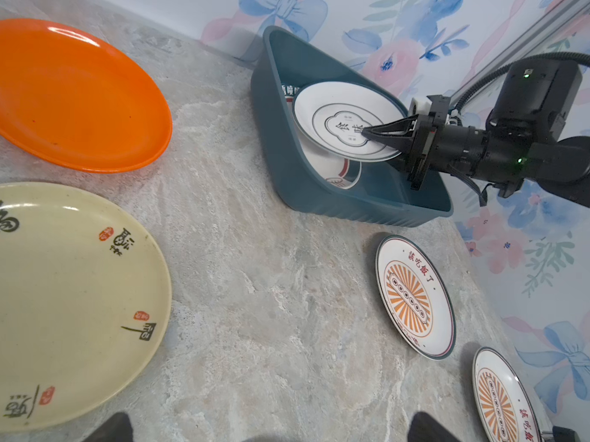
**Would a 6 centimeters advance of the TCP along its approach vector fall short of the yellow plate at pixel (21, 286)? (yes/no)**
yes

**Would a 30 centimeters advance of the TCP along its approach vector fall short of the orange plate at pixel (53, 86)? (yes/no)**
no

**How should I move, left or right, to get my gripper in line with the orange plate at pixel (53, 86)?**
Aligning the TCP with the orange plate at pixel (53, 86) requires a shift to the left.

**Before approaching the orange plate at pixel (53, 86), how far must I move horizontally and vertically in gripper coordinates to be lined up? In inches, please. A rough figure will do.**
In the gripper's own frame, pointing the fingers straight at the orange plate at pixel (53, 86) calls for a shift of 8 inches left and 4 inches up.

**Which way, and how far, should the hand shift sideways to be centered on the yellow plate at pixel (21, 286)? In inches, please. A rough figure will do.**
Lining my fingers up with the yellow plate at pixel (21, 286) takes a sideways move of 7 inches left.

